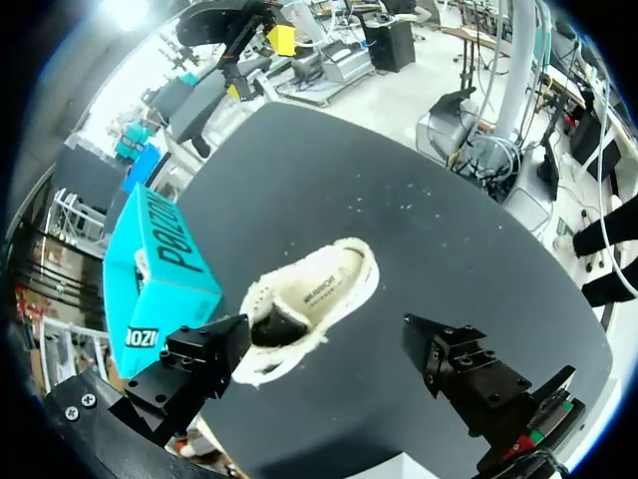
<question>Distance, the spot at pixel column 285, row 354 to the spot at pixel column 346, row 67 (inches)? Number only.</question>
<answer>79.6</answer>
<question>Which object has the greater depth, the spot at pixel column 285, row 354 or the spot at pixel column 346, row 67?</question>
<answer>spot at pixel column 346, row 67</answer>
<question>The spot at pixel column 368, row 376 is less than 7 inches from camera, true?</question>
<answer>no</answer>
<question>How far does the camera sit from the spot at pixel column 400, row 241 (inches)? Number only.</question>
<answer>10.8</answer>
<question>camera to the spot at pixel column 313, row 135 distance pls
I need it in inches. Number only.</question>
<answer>15.7</answer>
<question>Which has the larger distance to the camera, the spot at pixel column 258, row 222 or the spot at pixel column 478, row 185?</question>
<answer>spot at pixel column 478, row 185</answer>
